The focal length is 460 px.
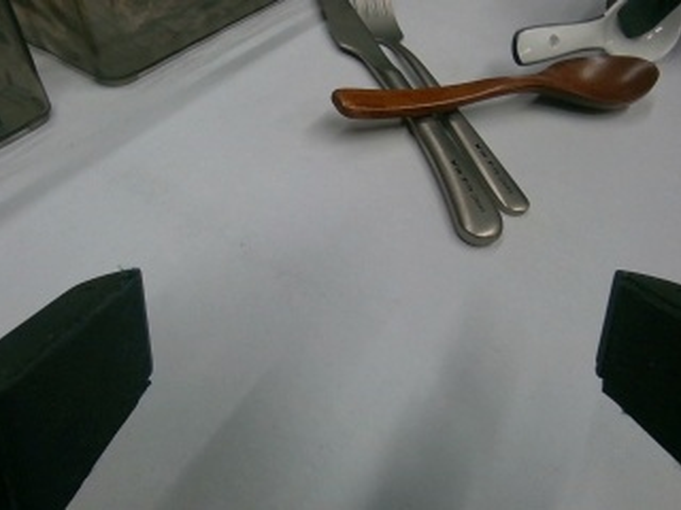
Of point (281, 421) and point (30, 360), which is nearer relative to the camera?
point (30, 360)

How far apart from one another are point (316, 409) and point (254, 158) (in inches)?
4.12

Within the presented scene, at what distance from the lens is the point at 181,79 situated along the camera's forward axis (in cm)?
21.3

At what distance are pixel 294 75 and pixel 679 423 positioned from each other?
208 mm

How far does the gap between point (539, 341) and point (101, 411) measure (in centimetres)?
12.9

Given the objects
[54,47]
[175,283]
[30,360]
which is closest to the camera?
[30,360]

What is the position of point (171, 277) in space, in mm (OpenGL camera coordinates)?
(-54, -7, -147)

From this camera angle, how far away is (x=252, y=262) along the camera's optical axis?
0.155 metres

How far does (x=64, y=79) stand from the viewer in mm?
201

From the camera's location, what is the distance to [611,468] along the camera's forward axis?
0.422 ft

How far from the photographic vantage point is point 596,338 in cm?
15.5

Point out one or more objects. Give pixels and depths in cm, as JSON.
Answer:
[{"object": "knife", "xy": [413, 117], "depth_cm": 20.9}, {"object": "fork", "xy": [460, 132], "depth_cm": 20.9}]

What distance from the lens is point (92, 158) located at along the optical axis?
175mm

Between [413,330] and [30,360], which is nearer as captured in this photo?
[30,360]

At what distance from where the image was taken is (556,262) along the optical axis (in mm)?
174

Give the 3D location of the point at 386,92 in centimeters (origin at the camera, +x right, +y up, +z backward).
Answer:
(2.0, 7.1, -20.1)

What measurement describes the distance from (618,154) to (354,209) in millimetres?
140

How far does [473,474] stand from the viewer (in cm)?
12.2
